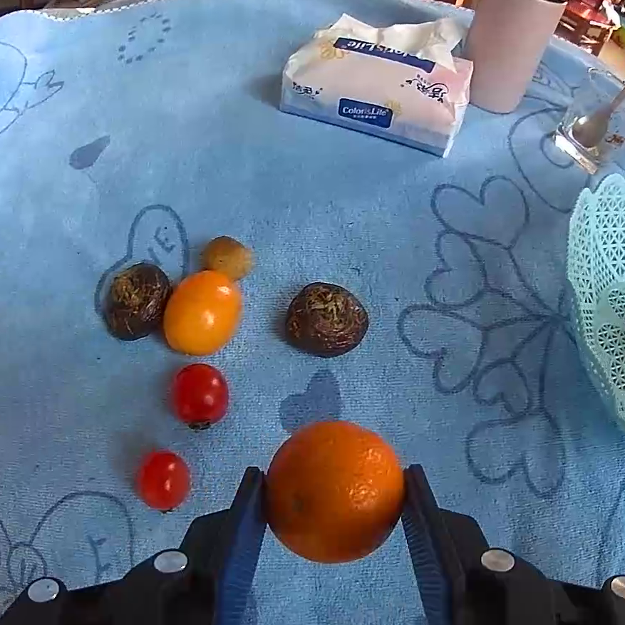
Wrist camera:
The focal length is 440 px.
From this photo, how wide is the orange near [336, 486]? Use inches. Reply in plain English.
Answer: Roughly 1.4 in.
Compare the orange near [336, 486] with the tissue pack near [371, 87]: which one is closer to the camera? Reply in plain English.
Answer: The orange is nearer.
